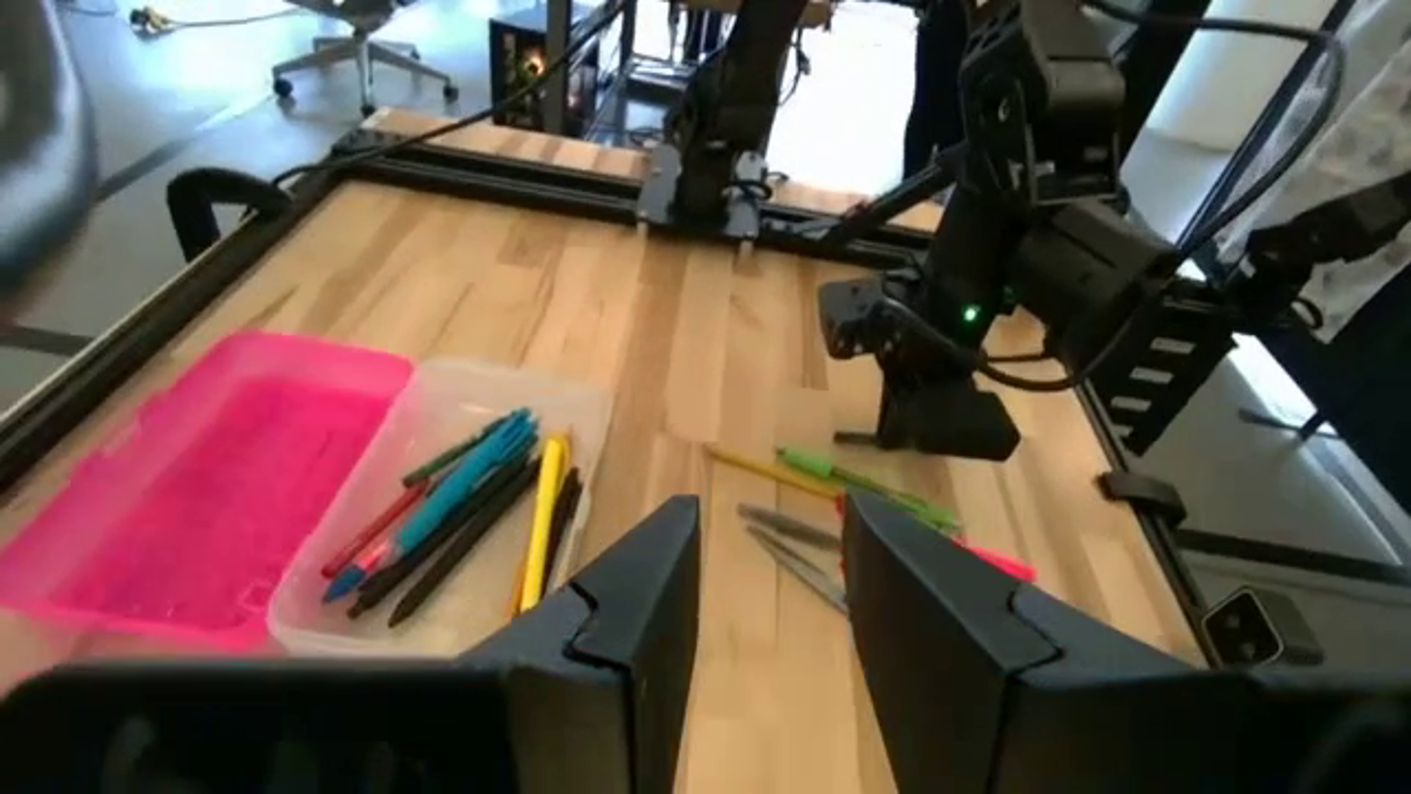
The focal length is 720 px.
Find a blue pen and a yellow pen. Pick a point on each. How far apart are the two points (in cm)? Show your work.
Blue pen: pixel (516, 433), depth ~ 47.4 cm
Yellow pen: pixel (556, 451), depth ~ 46.8 cm
Gap in the image plane ~ 3.0 cm
Depth gap = 47.4 - 46.8 = 0.6 cm
Distance = sqrt(gap in the image plane**2 + depth gap**2) = sqrt(3.0**2 + 0.6**2) = 3.1 cm
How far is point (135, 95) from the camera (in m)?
2.59
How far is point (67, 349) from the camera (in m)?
1.60
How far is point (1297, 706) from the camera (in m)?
0.04
